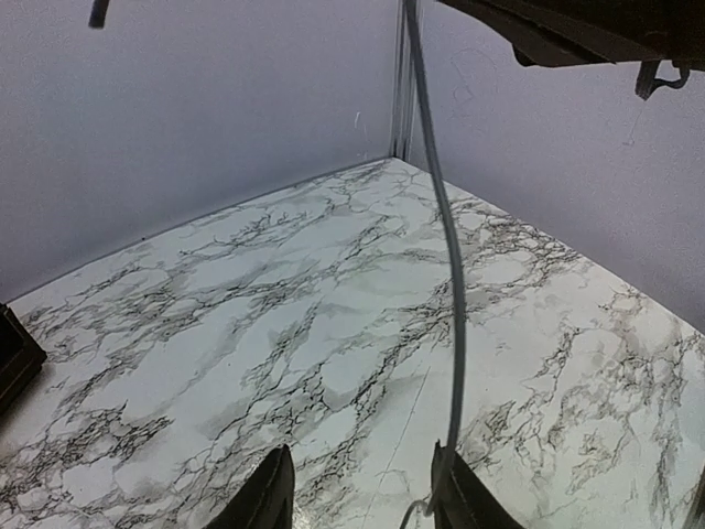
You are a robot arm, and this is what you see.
From where the camera sits, does the spot at pixel (381, 476) lie nearer than the spot at pixel (424, 90)?
yep
From where the camera sits, does the spot at pixel (301, 130) lie nearer than the spot at pixel (249, 235)?
nope
From where the camera sits, does the spot at pixel (461, 202) lie nearer than the spot at pixel (111, 257)?
nope
Report the depth value at the spot at pixel (60, 369). Reply in plain English.
30.8 cm from the camera.
